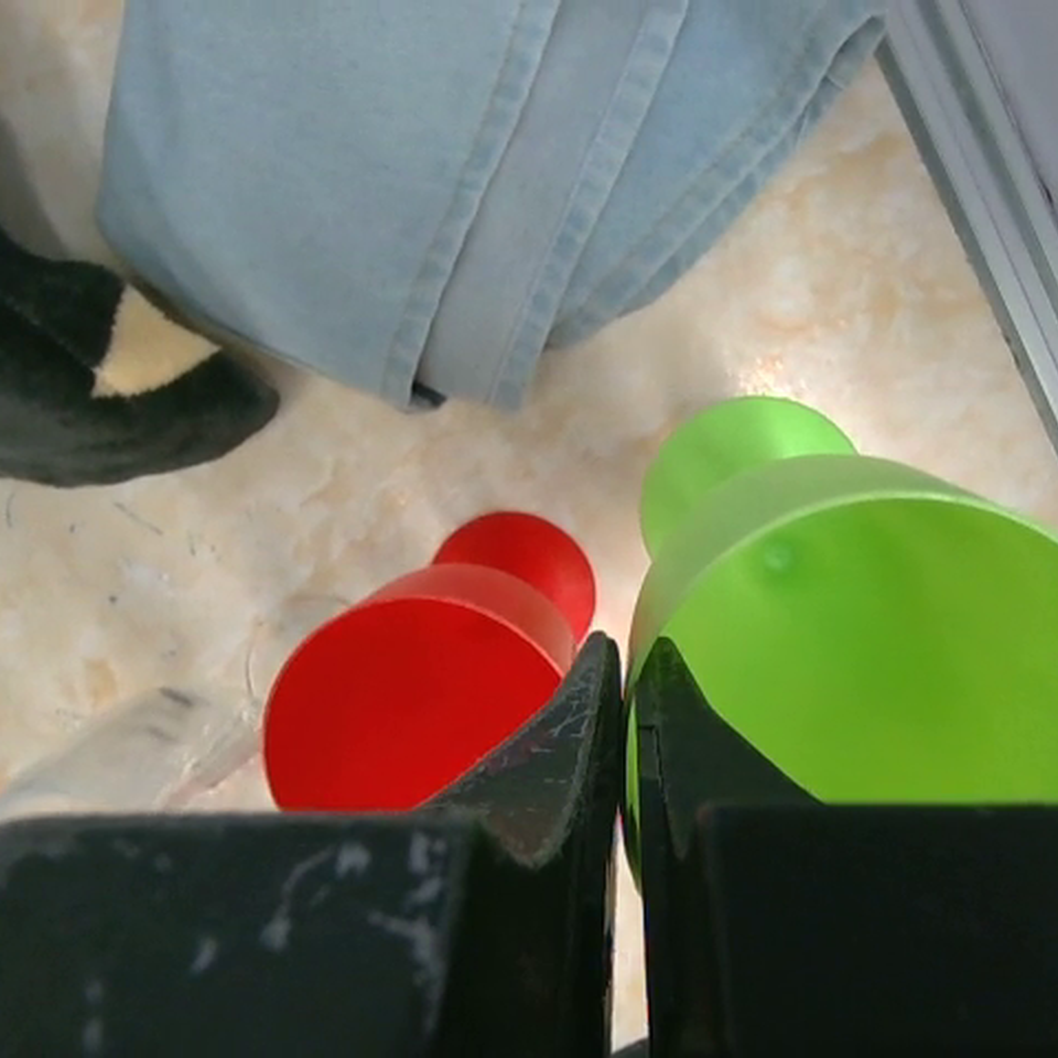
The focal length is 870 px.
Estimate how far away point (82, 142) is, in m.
0.35
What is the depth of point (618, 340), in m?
0.37
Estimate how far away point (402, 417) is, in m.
0.37
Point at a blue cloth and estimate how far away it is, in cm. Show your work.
Position in the image: (397, 192)
Edge pixels: (100, 202), (746, 202)
Apparent size = 746 - 100 = 646 px
True size ≈ 25.3 cm
Distance from the camera = focal length * true size / apparent size = 870 * 25.3 / 646 = 34.1 cm
